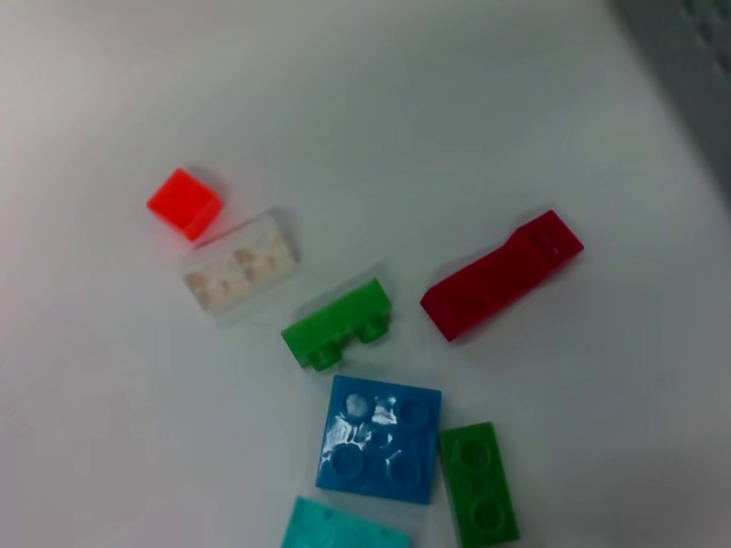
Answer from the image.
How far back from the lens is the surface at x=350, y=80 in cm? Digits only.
23.4

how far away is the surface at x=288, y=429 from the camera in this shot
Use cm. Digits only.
20.0

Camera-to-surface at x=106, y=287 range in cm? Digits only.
21.4

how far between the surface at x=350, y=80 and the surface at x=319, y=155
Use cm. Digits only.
3.0

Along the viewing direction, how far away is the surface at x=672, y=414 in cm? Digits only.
20.0

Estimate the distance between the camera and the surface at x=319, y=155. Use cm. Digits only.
22.6

